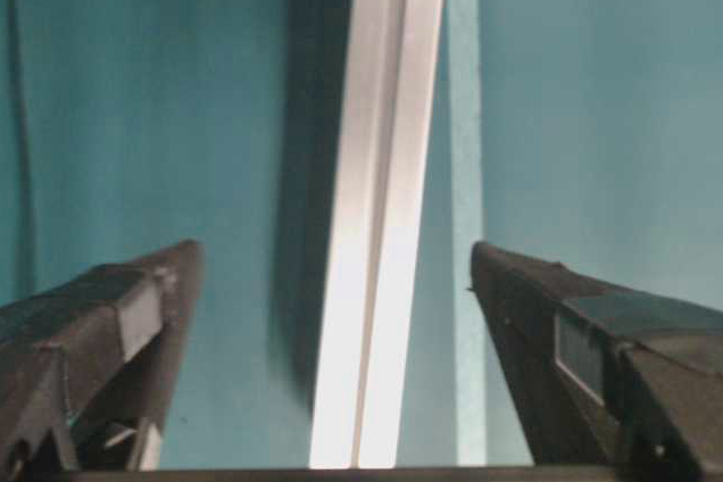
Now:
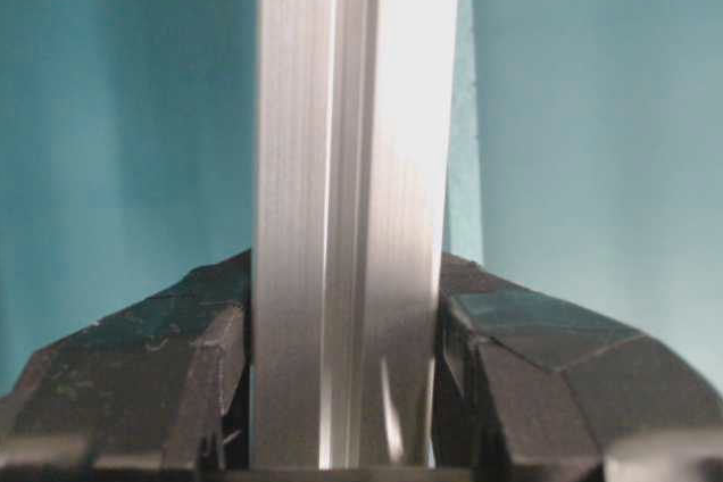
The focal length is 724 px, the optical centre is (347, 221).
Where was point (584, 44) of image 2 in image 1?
[569, 64]
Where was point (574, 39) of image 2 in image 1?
[559, 59]
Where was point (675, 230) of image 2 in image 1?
[652, 242]
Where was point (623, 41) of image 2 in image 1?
[605, 62]
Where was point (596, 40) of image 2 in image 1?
[579, 61]
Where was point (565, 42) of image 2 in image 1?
[551, 62]
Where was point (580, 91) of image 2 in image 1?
[564, 108]
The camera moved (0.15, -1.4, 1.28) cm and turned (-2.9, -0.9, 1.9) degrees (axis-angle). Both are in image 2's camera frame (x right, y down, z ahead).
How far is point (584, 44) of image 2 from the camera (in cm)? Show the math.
Same point in image 1: (569, 64)
Lens distortion: small
With the camera's turn undone = (569, 64) rotated by (2.9, 0.9, -1.9) degrees = (578, 17)
Shift in y = 17 - 44 = -27 px
Pixels from centre = 17 - 221 = -204 px
Depth = (focal length * move down - pixels from centre * move ahead) / shift = (724 * (-1.4) - (-204) * 1.28) / (-27) = (-1013.6 - (-261.12)) / (-27) = -752.48 / (-27) = 27.9 cm
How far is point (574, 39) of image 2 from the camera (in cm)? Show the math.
Same point in image 1: (559, 59)
Lens distortion: small
With the camera's turn undone = (559, 59) rotated by (2.9, 0.9, -1.9) degrees = (568, 12)
Shift in y = 12 - 39 = -27 px
Pixels from centre = 12 - 221 = -209 px
Depth = (focal length * move down - pixels from centre * move ahead) / shift = (724 * (-1.4) - (-209) * 1.28) / (-27) = (-1013.6 - (-267.52)) / (-27) = -746.08 / (-27) = 27.6 cm
